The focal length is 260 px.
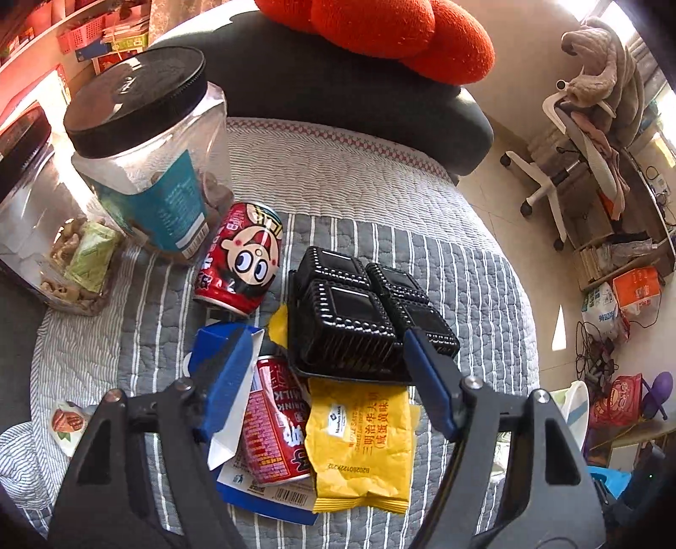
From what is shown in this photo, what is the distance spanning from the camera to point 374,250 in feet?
0.85

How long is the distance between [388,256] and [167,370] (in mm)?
235

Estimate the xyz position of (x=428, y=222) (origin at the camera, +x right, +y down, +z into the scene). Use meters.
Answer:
(0.125, -0.053, 0.299)

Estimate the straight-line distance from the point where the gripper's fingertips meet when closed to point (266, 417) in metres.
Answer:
0.07

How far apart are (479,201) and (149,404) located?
1.04 metres

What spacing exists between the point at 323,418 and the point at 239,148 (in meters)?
0.28

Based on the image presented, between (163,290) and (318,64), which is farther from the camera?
(318,64)

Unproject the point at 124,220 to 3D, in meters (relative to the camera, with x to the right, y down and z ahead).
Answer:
(-0.146, -0.033, 0.144)

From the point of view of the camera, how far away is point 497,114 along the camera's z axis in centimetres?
110.7

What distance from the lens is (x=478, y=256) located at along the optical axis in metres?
0.30

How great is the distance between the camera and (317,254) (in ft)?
0.57

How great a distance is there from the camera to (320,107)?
294mm

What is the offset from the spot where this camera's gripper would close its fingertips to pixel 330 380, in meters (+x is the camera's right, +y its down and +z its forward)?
(0.003, 0.035, 0.016)

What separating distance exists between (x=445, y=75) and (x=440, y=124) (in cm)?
8.4

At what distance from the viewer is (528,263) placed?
80.2 centimetres

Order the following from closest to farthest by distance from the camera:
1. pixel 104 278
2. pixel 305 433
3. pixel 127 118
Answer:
pixel 127 118, pixel 305 433, pixel 104 278

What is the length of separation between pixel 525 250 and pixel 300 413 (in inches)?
42.62

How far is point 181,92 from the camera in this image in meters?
0.09

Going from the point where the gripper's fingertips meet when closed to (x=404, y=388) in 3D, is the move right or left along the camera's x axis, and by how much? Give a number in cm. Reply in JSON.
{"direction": "right", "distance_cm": 4.9}

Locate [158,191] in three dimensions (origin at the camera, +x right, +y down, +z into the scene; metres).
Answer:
(-0.091, -0.040, 0.116)

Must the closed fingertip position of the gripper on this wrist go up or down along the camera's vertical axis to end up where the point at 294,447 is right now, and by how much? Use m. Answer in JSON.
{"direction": "down", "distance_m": 0.071}

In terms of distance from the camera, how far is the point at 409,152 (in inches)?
13.43

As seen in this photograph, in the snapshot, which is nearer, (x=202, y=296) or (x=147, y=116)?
(x=147, y=116)

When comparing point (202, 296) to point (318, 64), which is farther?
point (318, 64)

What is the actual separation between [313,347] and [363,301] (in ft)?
0.13

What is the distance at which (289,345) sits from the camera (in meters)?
0.14

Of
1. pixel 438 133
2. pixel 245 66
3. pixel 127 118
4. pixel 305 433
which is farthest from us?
pixel 438 133
